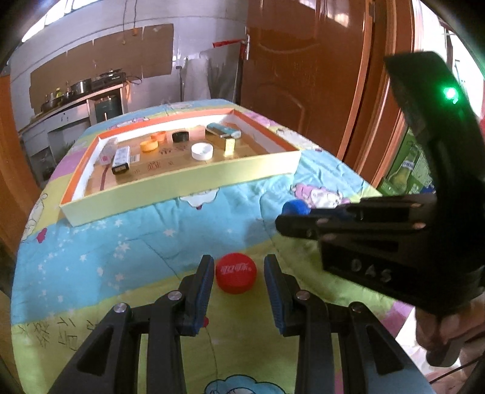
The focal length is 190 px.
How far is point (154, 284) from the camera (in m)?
0.123
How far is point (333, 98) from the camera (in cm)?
48.7
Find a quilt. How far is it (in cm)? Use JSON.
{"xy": [127, 236], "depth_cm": 15.1}
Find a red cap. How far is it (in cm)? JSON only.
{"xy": [235, 273], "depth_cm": 12.3}
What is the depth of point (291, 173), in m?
0.242
